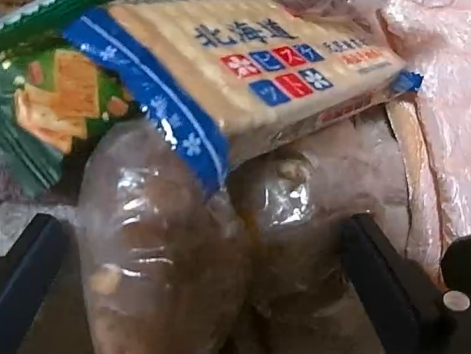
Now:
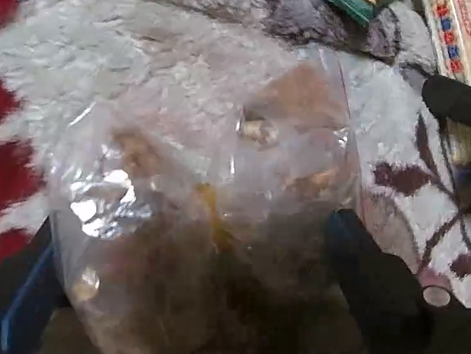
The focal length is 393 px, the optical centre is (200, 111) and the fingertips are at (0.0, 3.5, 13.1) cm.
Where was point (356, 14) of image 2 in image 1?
[39, 168]
